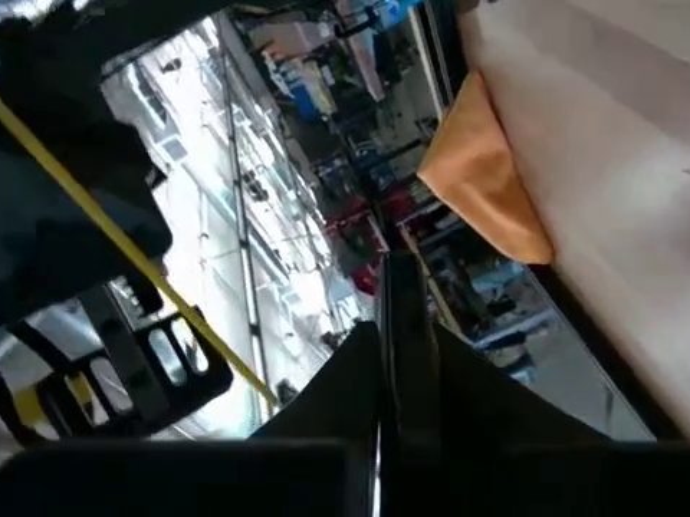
If I'm looking through this camera, how far away is the point at x=365, y=424?

About 0.061 metres.

Please give distance of the point at x=687, y=108 from the point at x=482, y=308.

My estimate is 3.925 metres.

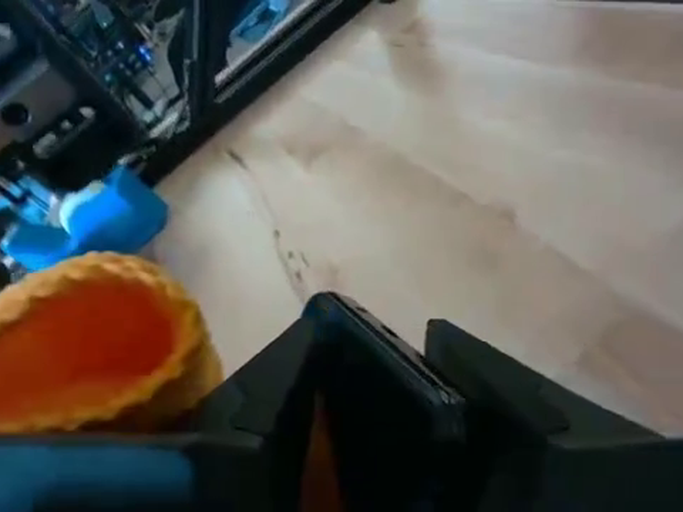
If I'm looking through this camera, how far away is the point at x=458, y=312?

About 0.184 metres.

Please give distance of the point at x=575, y=94 from the point at x=458, y=312.

My estimate is 0.133 metres.

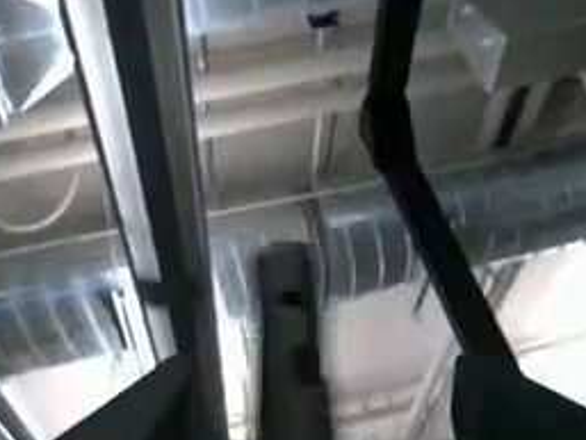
If I'm looking through this camera, how far away is the point at x=334, y=215?

About 2.506 metres.

Please give distance of the point at x=495, y=185 from the point at x=14, y=329.

My estimate is 1.841 metres.

